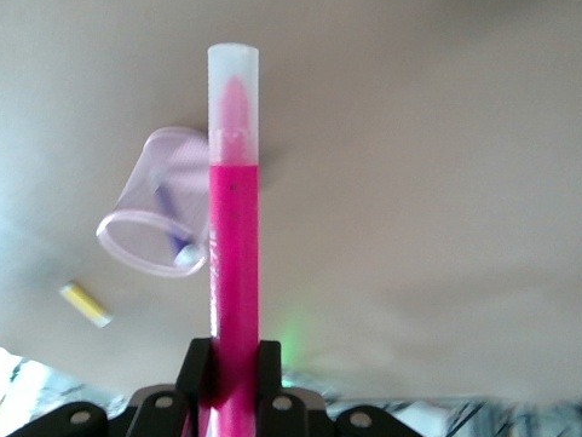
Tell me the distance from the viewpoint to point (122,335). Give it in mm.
It's about 917 millimeters away.

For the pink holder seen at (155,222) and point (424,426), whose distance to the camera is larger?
point (424,426)

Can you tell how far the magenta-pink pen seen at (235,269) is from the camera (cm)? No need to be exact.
Close to 14 centimeters.

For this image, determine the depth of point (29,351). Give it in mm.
It's roughly 1176 millimeters from the lens.

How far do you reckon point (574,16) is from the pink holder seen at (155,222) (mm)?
I'd say 301 millimeters.

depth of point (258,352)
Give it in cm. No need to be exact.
Somewhere near 15 centimeters.

